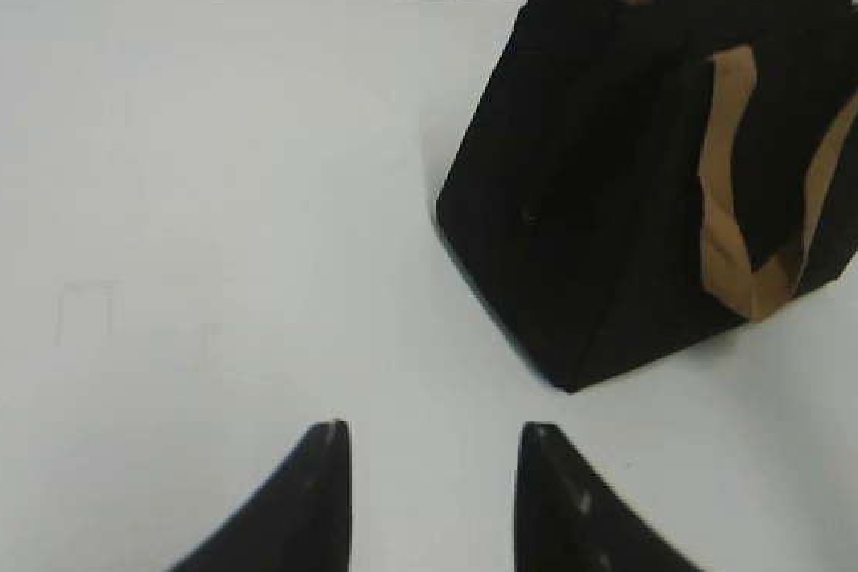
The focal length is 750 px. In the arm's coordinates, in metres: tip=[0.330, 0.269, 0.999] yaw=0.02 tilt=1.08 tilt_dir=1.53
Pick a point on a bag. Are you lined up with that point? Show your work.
Bag: at (617, 191)
Going straight down, the gripper lands: below the picture
Gap right in the picture ≈ 0.093 m
Gap up in the picture ≈ 0.191 m
Picture right, in the arm's axes = (cos(yaw), sin(yaw)) = (cos(0.02), sin(0.02)) = (1.000, 0.020)
Picture up, in the arm's axes = (-sin(yaw), cos(yaw)) = (-0.020, 1.000)
Move = gap right * picture right + gap up * picture up = 0.093 * (1.000, 0.020) + 0.191 * (-0.020, 1.000) = (0.089, 0.193) m
Target = tip + move = (0.330, 0.269) + (0.089, 0.193) = (0.419, 0.462) m
Distance to move = sqrt(0.089^2 + 0.193^2) = 0.213 m
Lined up (within 0.02 m)? 0.213 >= 0.02, so no
